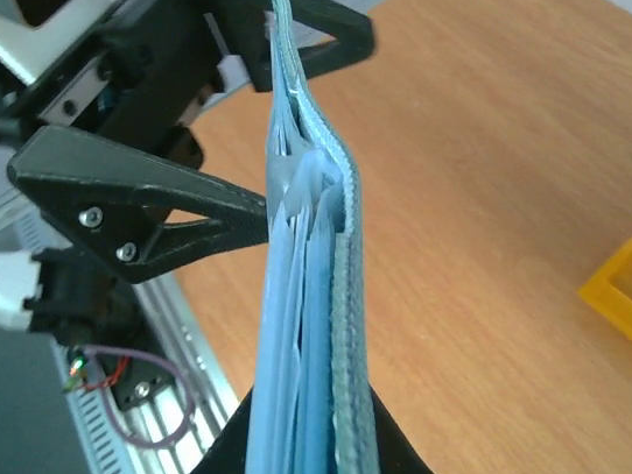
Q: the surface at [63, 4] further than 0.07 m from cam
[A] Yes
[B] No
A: [A]
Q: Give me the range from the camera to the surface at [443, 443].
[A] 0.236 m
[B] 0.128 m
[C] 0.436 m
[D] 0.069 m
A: [C]
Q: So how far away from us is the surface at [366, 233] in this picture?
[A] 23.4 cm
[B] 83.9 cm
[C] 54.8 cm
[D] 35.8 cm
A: [C]
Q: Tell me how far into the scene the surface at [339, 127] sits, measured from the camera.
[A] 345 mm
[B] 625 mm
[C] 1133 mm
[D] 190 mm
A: [B]
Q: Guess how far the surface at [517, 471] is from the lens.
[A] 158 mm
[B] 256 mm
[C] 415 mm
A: [C]
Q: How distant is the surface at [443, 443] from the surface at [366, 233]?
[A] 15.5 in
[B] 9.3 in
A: [B]
